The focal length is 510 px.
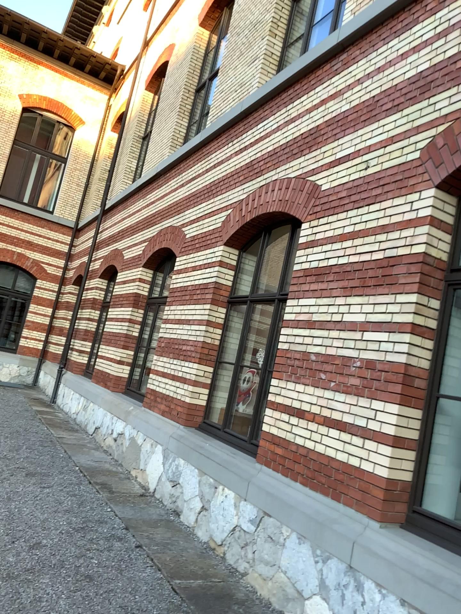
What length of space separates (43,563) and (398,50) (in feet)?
16.4

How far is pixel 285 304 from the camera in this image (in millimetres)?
4887

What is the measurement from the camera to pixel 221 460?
16.4 ft

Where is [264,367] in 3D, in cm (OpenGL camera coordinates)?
(33, -65, -494)

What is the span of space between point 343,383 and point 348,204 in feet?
5.19

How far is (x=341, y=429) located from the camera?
3830 millimetres

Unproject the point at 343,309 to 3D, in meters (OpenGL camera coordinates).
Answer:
(0.93, -0.07, -4.18)

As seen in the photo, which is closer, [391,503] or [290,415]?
[391,503]

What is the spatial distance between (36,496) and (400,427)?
361 cm

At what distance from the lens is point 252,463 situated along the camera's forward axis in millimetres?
4691

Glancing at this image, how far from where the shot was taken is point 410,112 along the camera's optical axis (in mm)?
3992

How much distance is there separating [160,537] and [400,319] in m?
2.96

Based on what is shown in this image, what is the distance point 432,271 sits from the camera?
138 inches

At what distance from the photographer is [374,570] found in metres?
3.13

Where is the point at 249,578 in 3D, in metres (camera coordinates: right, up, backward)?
(0.16, -2.25, -4.11)

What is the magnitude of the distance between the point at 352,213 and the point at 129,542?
3.48 metres

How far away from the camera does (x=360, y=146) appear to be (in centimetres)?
448

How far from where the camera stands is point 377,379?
146 inches

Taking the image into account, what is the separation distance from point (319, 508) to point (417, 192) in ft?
8.01
